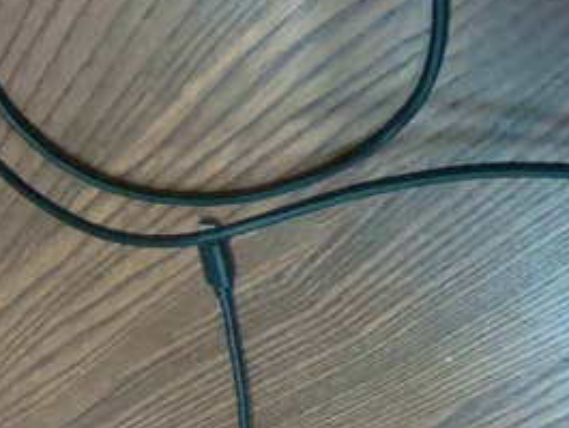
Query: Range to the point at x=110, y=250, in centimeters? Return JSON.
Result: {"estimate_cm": 28.8}
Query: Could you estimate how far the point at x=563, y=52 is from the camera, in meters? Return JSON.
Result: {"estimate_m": 0.203}
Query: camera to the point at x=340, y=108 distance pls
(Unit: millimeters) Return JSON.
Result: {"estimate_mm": 230}
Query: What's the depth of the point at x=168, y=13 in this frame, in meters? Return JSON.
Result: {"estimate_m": 0.231}
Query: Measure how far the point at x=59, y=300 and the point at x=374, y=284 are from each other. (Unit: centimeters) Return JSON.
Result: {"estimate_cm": 14.5}
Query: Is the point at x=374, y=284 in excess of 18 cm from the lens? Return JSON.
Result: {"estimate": true}
